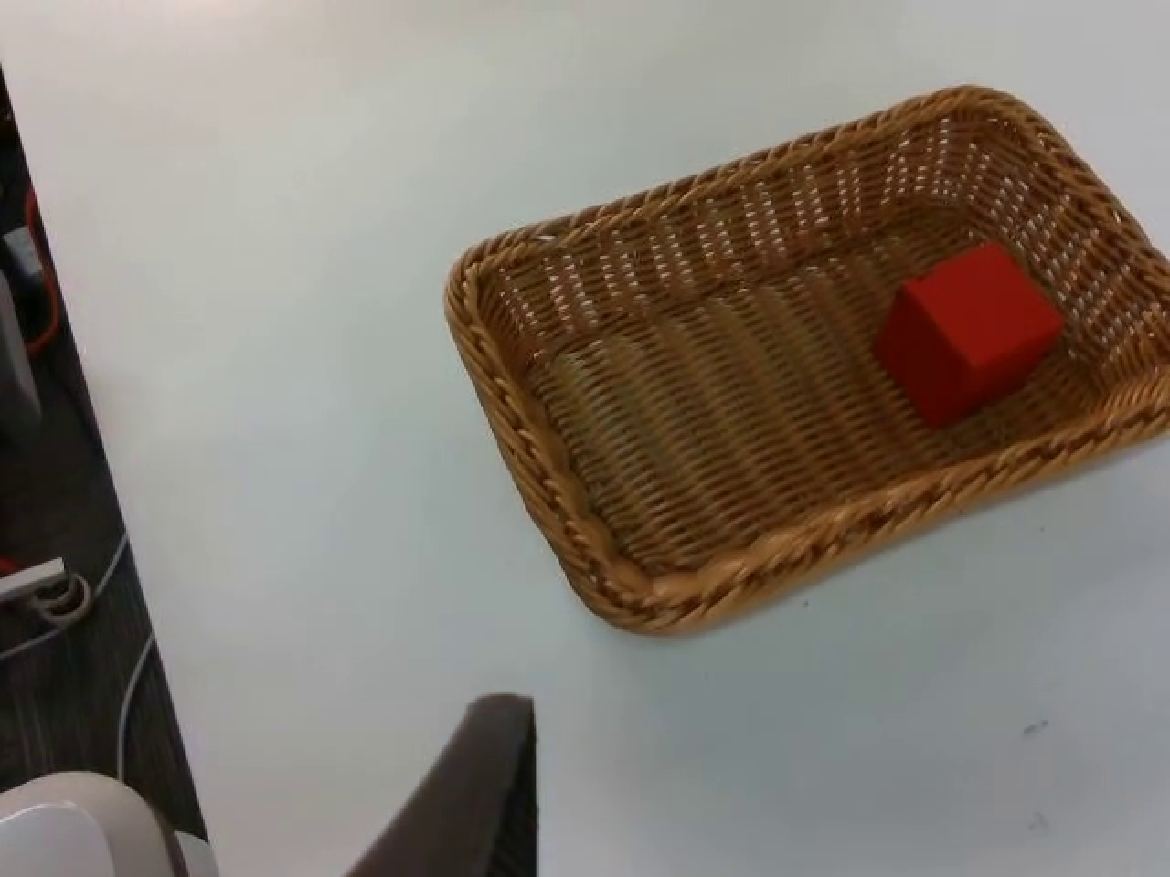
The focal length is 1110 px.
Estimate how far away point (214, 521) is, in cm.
48.6
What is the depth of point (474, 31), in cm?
64.0
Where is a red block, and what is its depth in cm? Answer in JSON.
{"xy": [969, 329], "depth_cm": 45.9}
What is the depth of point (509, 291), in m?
0.488
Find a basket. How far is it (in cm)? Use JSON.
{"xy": [708, 439], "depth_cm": 49.3}
